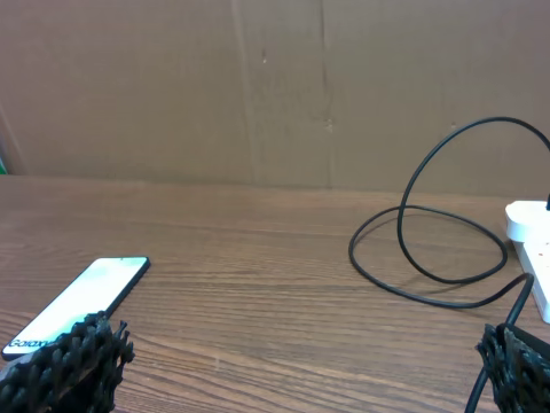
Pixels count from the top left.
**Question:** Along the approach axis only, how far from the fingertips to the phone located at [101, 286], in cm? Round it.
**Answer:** Looks like 27 cm.

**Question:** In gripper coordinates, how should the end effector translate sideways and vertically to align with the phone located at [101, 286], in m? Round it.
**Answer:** You'd move 0.24 m left and 0.19 m down.

